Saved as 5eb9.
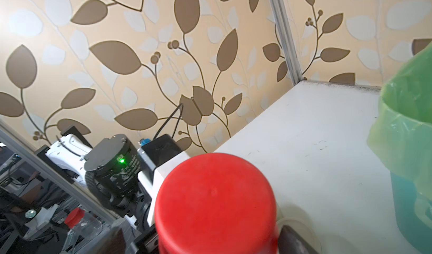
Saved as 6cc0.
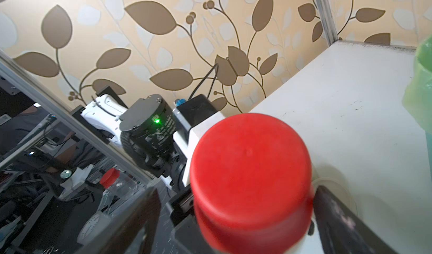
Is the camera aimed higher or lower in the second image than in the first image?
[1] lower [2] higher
[1]
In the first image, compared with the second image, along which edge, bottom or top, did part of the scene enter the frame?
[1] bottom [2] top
[2]
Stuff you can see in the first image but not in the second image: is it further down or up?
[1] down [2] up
[2]
